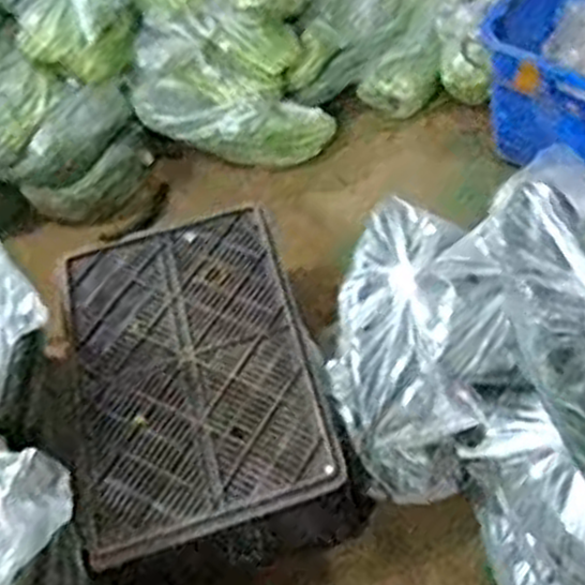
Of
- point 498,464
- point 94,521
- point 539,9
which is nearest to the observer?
point 498,464

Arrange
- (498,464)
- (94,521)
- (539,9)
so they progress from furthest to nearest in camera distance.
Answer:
(539,9)
(94,521)
(498,464)

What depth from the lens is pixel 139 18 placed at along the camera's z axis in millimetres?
1809

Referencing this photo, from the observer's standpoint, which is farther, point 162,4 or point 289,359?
point 162,4

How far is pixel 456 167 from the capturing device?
75.73 inches

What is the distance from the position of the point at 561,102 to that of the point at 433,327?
0.671 metres

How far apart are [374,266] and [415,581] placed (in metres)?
0.581

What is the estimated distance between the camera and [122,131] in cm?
186.6

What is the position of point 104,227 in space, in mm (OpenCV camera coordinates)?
(-393, -141, 1885)

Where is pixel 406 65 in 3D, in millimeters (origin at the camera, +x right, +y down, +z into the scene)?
(256, -509, 1881)

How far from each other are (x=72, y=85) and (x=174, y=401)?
81.7 centimetres

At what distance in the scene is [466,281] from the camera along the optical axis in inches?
43.54

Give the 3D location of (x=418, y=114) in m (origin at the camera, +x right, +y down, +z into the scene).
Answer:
(0.291, -0.413, 1.942)

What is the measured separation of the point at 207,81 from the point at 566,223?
1038 millimetres

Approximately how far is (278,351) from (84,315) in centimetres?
35.3

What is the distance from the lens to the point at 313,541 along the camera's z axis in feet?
4.861

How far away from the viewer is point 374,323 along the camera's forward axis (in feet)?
3.915

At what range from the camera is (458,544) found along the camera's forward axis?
1.480 m

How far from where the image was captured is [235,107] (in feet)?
6.101

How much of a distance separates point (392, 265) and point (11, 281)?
1.746ft

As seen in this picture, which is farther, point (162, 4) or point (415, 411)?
point (162, 4)

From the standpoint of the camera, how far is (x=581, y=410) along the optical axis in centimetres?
94.2
